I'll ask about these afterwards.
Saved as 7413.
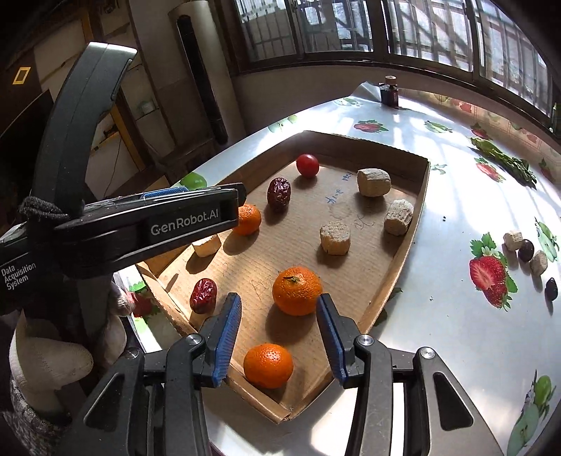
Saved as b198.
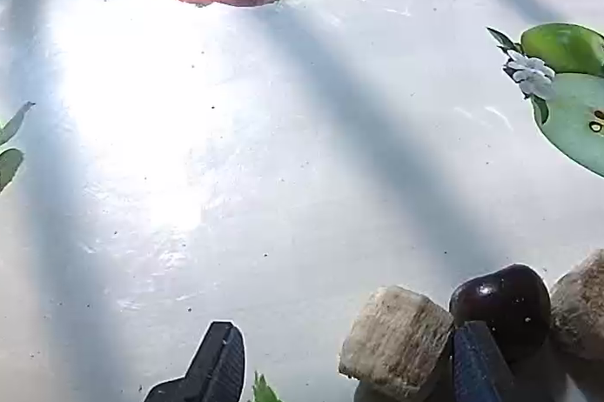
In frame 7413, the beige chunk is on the right.
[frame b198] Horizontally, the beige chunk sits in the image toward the right.
